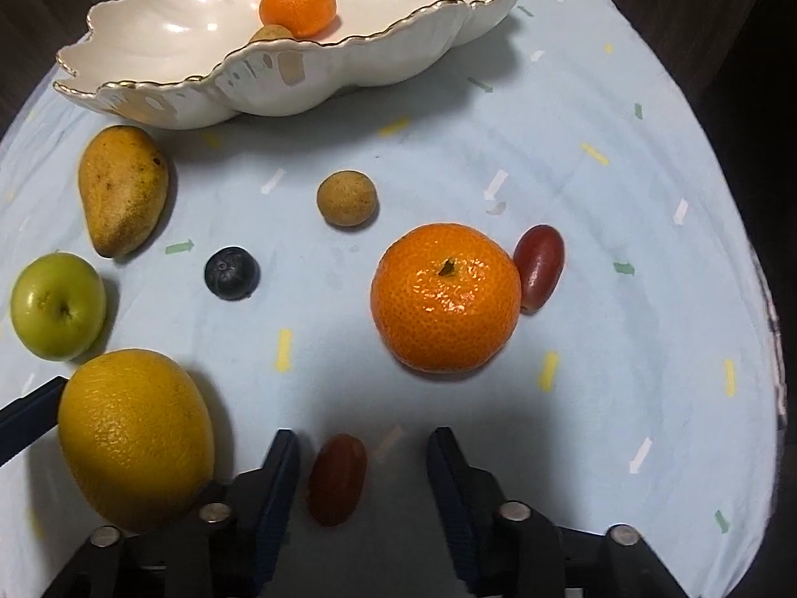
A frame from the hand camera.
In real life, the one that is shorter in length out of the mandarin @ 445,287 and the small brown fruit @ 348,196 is the small brown fruit.
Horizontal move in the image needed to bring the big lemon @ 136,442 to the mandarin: right.
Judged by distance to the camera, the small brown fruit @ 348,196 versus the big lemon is farther.
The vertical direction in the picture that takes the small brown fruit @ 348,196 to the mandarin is down.
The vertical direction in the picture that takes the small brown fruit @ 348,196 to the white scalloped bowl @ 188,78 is up.
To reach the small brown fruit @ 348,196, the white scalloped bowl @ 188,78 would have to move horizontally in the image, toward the right.
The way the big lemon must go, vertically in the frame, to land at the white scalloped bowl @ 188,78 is up.
